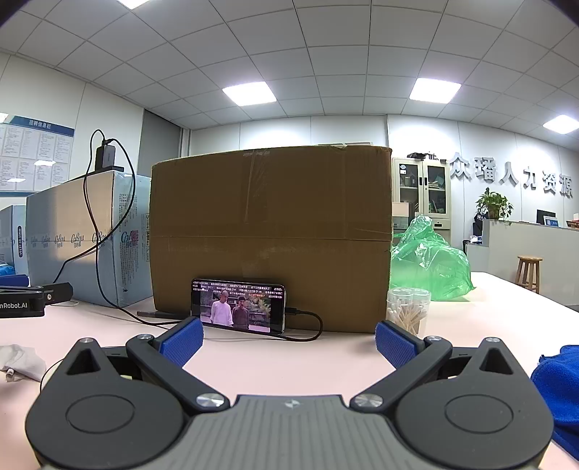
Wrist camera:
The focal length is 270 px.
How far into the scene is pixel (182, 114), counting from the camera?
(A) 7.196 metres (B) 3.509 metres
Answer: B
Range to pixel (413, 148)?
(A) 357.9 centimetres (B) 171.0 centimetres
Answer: A
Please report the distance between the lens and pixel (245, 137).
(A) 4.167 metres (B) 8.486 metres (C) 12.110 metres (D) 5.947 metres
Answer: A
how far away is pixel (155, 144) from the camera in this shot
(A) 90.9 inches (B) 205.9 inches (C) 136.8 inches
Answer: C
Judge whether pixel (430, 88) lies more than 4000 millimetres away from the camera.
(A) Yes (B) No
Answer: B
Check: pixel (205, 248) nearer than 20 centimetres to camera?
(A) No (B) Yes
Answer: A
